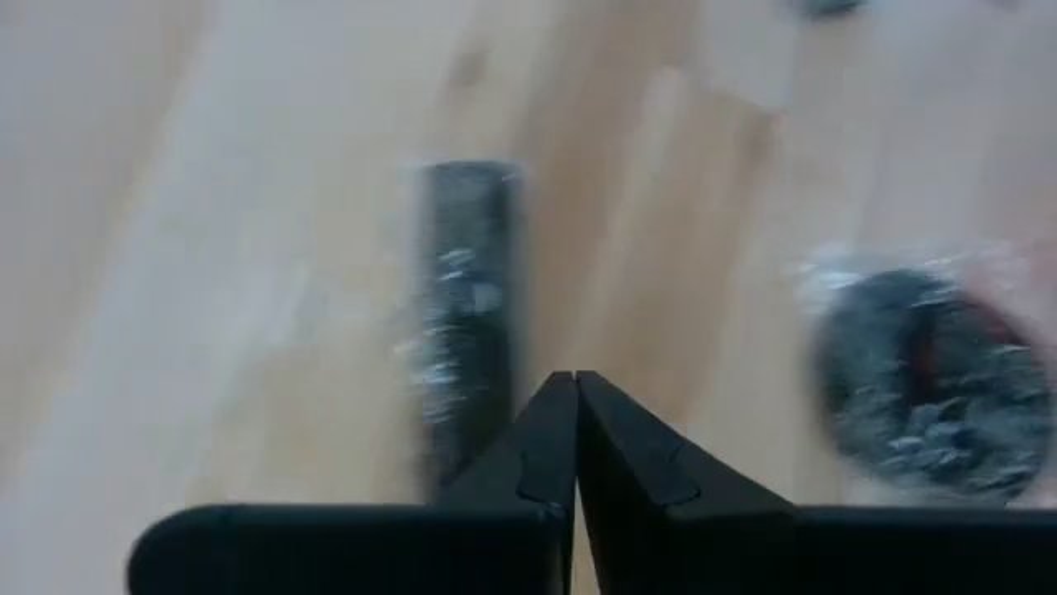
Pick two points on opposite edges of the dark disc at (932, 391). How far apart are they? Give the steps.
Actual size: about 7.1 cm
Edge pixels: (911, 485), (957, 287)
Size in the image = sqrt((957 - 911)^2 + (485 - 287)^2) = 203 px
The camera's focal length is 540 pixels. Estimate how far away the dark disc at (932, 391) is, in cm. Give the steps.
Distance from the camera = focal length * actual size / size in the image = 540 * 7.1 / 203 = 18.9 cm
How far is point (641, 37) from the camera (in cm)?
17.6
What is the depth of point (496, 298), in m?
0.161
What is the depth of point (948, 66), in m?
0.198
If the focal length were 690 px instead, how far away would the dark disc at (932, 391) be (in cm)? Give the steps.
Distance from the camera = focal length * actual size / size in the image = 690 * 7.1 / 203 = 24.1 cm
